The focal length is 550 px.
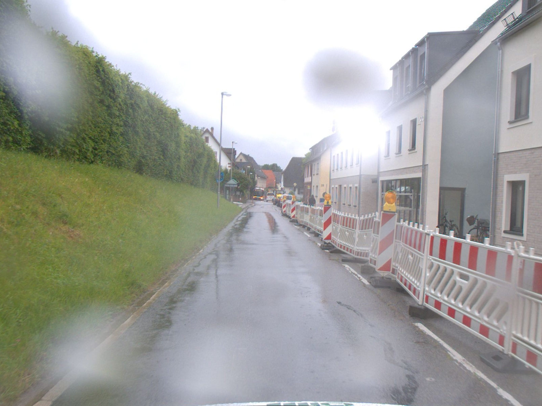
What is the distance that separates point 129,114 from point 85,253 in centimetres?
1559

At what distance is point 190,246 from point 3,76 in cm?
570

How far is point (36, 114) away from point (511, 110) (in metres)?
12.8

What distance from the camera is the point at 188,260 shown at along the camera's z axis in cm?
1296

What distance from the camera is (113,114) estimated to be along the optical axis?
2079 centimetres

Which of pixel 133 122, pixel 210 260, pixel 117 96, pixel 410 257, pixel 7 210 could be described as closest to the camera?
pixel 7 210

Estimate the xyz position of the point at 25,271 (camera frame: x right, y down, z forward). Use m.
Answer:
(-2.81, 0.75, 6.34)

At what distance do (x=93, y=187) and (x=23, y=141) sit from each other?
7.49 feet

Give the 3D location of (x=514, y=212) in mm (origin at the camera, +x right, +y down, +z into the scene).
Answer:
(6692, 253, 14899)

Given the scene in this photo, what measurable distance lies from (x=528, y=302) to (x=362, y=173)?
3236cm

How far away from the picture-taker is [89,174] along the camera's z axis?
14620 mm

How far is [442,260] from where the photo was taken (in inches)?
272

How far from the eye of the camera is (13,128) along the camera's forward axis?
514 inches

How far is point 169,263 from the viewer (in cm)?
1085

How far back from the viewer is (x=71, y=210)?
9.90m

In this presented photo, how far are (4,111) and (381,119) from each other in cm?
2781

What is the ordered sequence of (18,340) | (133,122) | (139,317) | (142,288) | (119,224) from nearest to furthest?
(18,340), (139,317), (142,288), (119,224), (133,122)

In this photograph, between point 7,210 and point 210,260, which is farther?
point 210,260

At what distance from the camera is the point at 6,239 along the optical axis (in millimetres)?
6894

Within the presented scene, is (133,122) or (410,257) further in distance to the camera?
(133,122)

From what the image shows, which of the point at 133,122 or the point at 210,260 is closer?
the point at 210,260

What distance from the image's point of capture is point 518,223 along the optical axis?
14.9 m

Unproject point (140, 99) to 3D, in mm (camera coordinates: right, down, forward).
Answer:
(-5603, -4237, 23499)
